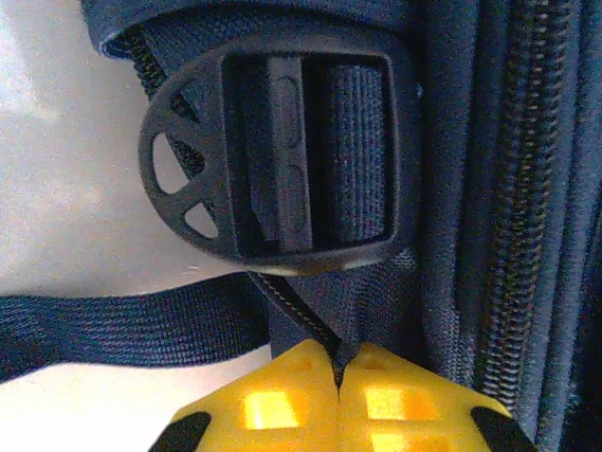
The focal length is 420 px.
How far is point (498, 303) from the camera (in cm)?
7.8
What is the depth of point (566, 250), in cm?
8.0
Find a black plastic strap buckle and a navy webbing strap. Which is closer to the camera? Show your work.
Black plastic strap buckle: at (272, 159), depth ≈ 6.9 cm
Navy webbing strap: at (113, 327), depth ≈ 11.7 cm
Depths: 6.9 < 11.7
Answer: black plastic strap buckle
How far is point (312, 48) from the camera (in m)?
0.06
